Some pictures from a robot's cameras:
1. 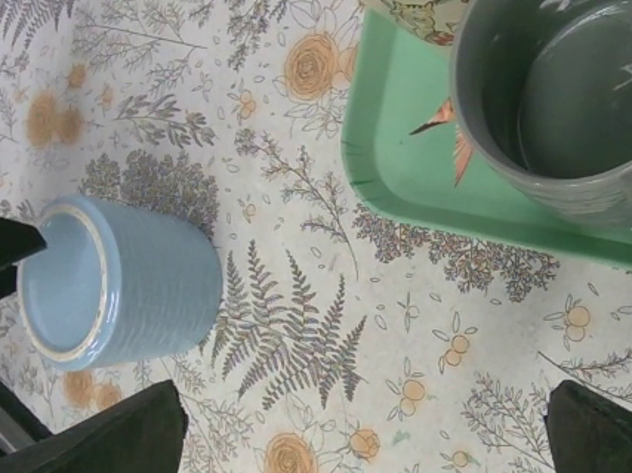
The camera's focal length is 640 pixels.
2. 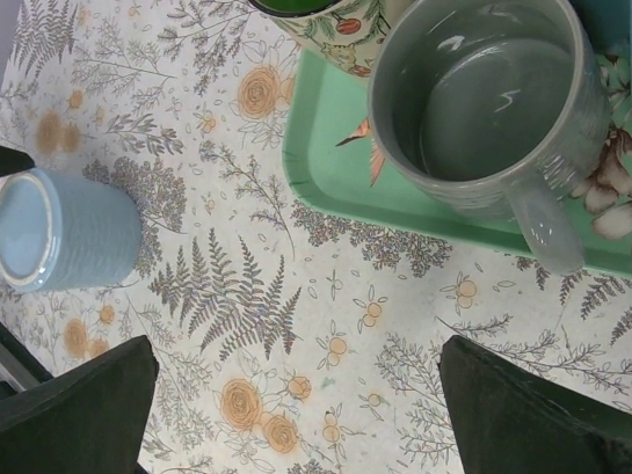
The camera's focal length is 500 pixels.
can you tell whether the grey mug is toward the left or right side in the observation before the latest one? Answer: right
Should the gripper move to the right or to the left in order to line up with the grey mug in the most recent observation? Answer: right
